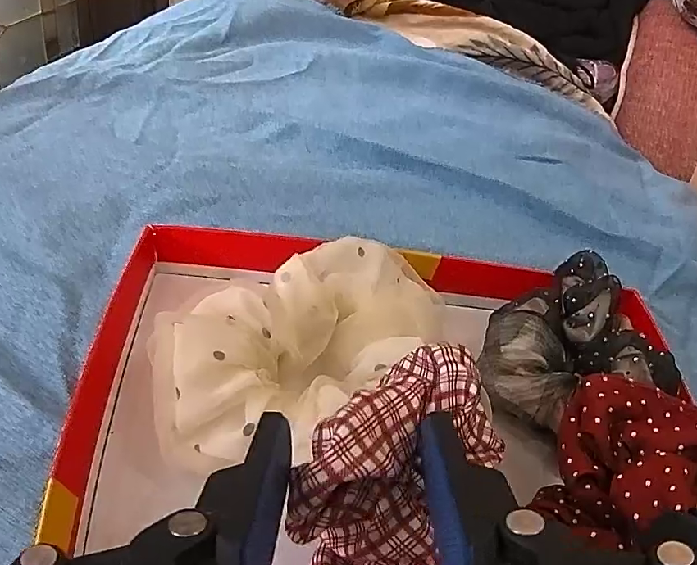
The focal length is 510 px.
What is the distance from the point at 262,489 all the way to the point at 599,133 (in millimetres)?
514

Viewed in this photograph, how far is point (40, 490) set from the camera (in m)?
0.16

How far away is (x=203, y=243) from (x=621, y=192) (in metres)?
0.37

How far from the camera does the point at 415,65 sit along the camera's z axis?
45.8 cm

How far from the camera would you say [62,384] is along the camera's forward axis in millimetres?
190

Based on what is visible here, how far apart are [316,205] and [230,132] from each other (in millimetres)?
108

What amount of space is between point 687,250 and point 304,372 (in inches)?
13.98

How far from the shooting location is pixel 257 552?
0.08 meters

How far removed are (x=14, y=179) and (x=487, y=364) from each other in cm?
31.4

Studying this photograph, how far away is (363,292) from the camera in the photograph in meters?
0.21

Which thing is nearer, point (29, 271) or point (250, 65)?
point (29, 271)

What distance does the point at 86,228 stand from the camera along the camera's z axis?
0.856 ft

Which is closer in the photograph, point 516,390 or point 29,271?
point 516,390

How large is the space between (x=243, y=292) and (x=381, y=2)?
50.8 centimetres

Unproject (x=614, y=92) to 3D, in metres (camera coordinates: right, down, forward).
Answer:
(0.330, -0.241, 0.536)

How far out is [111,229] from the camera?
0.26 m

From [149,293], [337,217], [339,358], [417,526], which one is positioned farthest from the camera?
[337,217]

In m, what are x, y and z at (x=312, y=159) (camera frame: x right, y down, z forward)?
(-0.025, -0.088, 0.351)

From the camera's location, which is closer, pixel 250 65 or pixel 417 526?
pixel 417 526

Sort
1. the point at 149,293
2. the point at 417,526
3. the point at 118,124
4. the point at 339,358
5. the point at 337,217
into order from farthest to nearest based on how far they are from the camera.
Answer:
the point at 118,124, the point at 337,217, the point at 149,293, the point at 339,358, the point at 417,526

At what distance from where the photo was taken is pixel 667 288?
1.023 ft

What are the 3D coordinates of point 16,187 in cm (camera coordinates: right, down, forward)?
(-21.9, -6.4, 27.7)

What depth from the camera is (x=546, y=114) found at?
46.4 cm
